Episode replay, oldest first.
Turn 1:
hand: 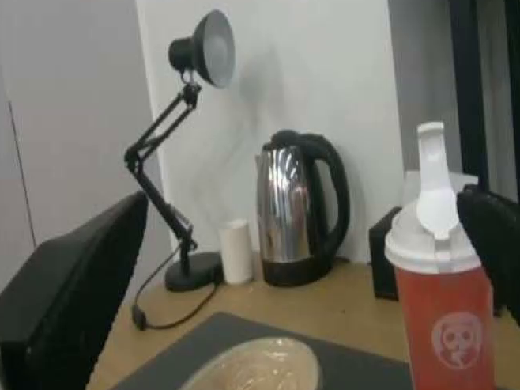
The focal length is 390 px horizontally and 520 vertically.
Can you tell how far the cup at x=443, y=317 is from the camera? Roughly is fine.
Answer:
12 inches
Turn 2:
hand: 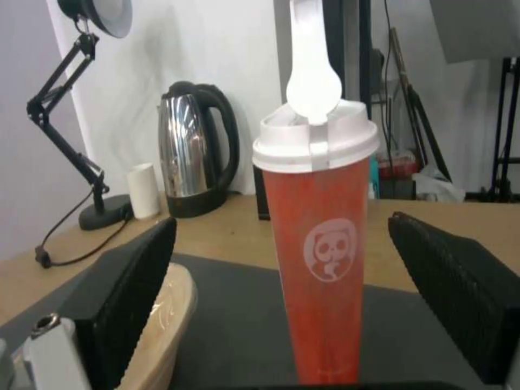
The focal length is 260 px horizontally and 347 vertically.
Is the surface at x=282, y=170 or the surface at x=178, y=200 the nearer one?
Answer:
The surface at x=282, y=170
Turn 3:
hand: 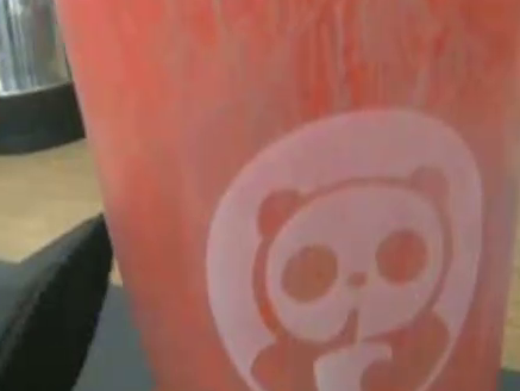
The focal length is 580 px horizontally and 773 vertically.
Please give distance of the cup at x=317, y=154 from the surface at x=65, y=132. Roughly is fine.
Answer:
20 inches
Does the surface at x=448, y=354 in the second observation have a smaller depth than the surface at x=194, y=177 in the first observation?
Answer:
Yes
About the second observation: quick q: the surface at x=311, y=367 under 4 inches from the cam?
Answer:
No
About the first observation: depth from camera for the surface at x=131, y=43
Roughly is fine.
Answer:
49 inches
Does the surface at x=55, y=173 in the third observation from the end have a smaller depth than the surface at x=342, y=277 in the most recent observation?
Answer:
No
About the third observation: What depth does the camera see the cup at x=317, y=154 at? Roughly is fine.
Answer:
3 inches
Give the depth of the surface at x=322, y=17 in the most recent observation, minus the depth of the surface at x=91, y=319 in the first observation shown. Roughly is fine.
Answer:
-1 inch
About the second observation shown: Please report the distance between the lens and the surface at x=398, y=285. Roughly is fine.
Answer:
13 inches
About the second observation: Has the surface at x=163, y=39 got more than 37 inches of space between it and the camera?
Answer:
No
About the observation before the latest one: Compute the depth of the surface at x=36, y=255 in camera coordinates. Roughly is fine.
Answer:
21 inches
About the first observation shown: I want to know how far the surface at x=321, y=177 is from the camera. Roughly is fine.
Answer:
33 inches
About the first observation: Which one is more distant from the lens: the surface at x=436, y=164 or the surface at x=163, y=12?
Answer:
The surface at x=163, y=12
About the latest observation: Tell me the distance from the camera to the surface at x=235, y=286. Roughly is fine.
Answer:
3 inches
